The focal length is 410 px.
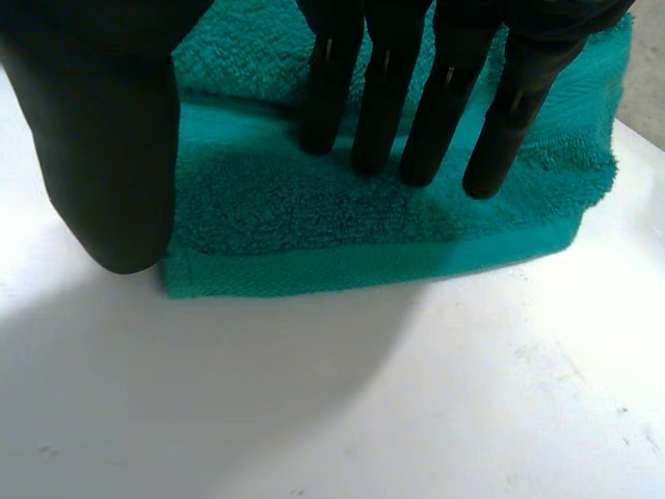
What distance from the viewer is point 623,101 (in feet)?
1.865

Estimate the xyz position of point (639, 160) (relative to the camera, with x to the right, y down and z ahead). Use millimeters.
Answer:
(340, -94, 443)

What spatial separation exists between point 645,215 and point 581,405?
0.238m

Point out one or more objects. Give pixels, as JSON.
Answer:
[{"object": "towel", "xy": [364, 208]}]

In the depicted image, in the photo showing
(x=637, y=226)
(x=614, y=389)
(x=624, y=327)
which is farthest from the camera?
(x=637, y=226)

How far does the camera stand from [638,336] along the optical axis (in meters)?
0.189

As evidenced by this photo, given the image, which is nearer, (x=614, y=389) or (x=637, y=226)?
(x=614, y=389)

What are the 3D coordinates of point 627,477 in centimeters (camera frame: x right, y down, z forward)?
(10.0, 7.8, 13.6)

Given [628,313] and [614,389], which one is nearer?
[614,389]

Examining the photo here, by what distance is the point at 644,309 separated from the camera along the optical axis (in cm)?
20.8

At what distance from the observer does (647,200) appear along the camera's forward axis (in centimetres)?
34.4

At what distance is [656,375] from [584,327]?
0.037 m

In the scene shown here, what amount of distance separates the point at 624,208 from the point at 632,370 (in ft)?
0.584

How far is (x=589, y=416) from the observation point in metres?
0.143

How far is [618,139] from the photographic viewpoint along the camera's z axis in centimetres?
47.3

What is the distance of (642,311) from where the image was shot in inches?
8.09

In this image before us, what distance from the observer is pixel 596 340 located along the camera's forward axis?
17.4 centimetres

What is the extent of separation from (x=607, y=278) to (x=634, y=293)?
0.018 meters
